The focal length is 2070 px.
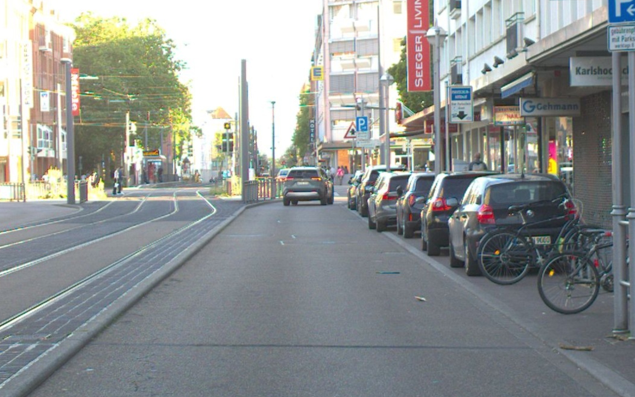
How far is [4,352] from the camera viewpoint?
1686 centimetres

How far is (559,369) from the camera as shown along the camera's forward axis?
54.0 ft

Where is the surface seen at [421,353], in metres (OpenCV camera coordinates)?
(0.90, 1.33, 17.85)

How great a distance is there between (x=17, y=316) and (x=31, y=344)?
349cm

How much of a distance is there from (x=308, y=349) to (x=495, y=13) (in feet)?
179

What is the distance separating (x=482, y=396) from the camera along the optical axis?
14.5 meters

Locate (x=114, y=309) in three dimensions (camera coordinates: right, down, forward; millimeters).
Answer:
(-2136, 1163, 21749)

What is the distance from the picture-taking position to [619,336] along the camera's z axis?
19046 millimetres

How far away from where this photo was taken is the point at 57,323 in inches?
777

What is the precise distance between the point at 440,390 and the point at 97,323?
554 centimetres

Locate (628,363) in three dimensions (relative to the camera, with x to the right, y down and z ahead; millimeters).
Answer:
(2472, 1304, 16460)

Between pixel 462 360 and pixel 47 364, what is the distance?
3688 mm

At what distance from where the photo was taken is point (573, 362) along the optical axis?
17.0m

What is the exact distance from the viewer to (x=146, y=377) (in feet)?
50.7

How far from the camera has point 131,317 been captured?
20708mm

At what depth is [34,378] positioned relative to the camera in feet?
47.7
